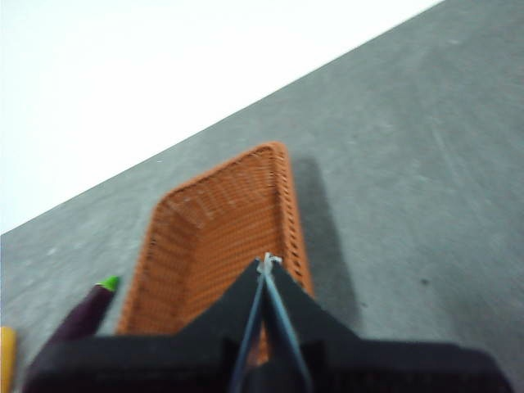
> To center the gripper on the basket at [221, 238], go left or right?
left
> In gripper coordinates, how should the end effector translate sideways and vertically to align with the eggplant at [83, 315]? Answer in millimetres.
217 millimetres to the left, 217 millimetres down
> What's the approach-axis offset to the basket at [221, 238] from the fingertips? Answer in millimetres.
roughly 285 millimetres
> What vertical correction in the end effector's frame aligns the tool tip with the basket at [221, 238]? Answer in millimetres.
140 millimetres down
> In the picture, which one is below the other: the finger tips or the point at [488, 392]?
the point at [488, 392]
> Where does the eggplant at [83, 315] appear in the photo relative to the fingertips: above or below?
below
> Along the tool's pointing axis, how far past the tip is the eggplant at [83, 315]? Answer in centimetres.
roughly 24.1 centimetres
